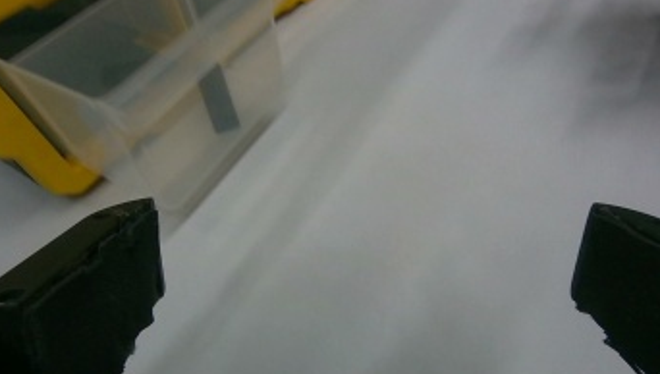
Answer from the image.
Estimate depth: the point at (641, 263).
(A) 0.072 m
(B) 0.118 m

(A) 0.072 m

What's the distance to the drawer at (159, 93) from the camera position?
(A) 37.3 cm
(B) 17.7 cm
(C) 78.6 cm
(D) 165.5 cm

(B) 17.7 cm

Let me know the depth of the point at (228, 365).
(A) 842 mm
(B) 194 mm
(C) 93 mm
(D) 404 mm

(B) 194 mm

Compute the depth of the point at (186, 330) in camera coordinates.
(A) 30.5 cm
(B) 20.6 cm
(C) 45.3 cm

(B) 20.6 cm

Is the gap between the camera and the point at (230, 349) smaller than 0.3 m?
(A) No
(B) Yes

(B) Yes

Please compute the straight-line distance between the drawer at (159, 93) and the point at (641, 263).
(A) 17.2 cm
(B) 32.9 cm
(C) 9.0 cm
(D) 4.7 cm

(A) 17.2 cm

